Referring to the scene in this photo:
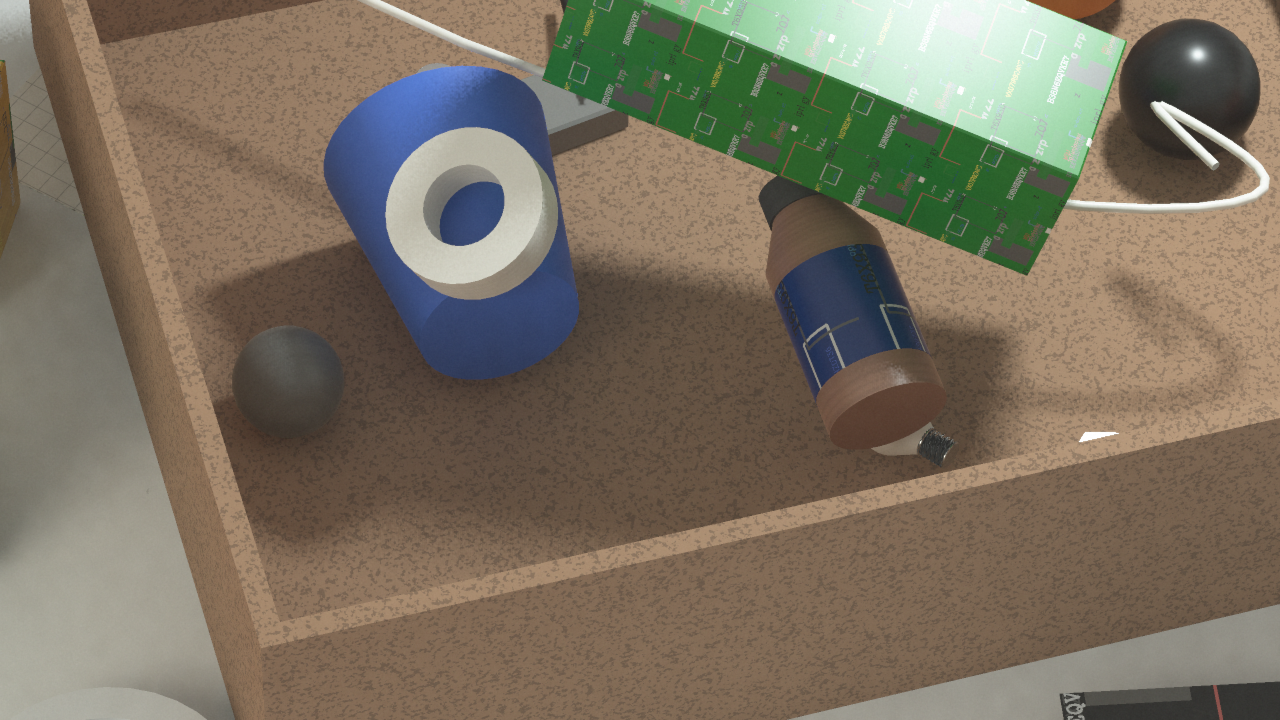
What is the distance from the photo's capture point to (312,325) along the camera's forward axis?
1.854 m

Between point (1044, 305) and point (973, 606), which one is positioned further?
point (1044, 305)

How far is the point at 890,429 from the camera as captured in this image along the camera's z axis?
1.788 m

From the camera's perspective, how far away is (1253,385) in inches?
72.81

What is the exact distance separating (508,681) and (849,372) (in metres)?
0.187

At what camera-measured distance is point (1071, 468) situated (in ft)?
5.499

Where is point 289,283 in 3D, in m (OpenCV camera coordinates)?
(-0.138, -0.030, 1.867)

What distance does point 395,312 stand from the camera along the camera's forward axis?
73.19 inches

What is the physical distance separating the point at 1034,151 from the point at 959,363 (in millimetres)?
145

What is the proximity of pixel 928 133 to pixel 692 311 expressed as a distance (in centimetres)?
16.5

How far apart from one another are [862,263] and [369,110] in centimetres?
19.9

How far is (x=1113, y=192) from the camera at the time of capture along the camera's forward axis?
1.909m

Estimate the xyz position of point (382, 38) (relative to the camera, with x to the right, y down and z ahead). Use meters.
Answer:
(-0.106, -0.132, 1.949)

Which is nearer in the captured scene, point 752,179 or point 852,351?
point 852,351

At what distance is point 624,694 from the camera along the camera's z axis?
170.3 cm

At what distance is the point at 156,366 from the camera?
1747 millimetres
